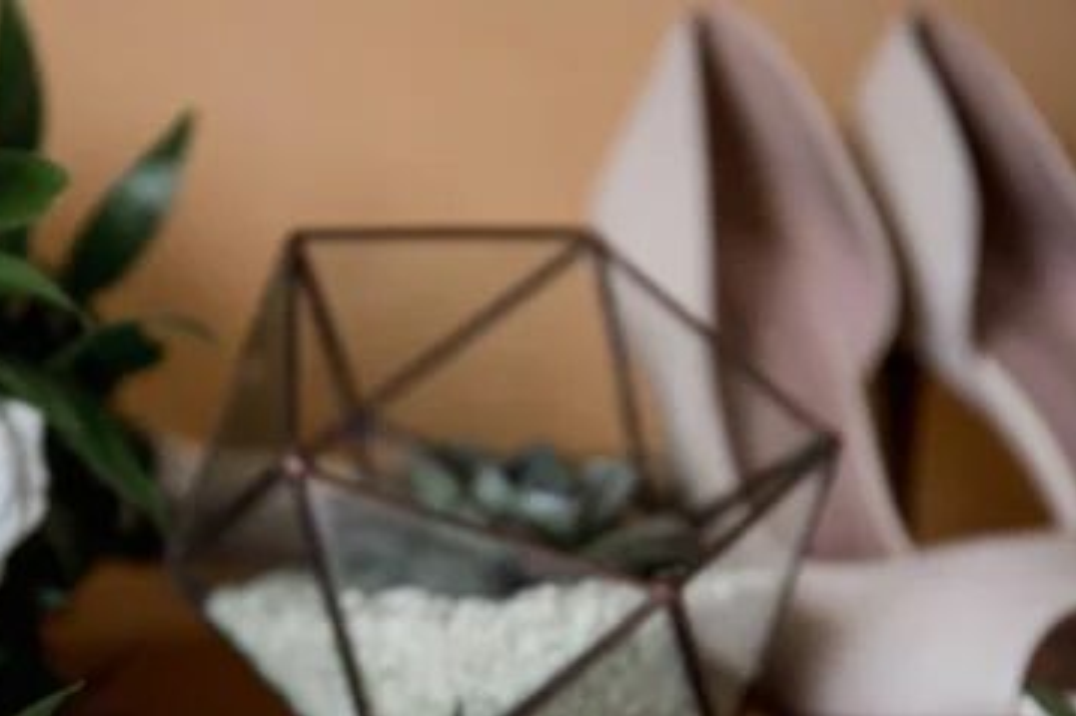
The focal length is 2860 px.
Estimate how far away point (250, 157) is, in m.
0.85
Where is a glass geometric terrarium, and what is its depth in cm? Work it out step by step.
Location: (499, 510)
Endpoints: (229, 402), (774, 624)
Apparent size = √((774 - 229)² + (624 - 402)²) = 588 px
Real size ≈ 13.7 cm
Distance = focal length · real size / apparent size = 2860 · 13.7 / 588 = 66.6 cm
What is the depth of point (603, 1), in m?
0.89
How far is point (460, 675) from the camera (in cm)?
61.7
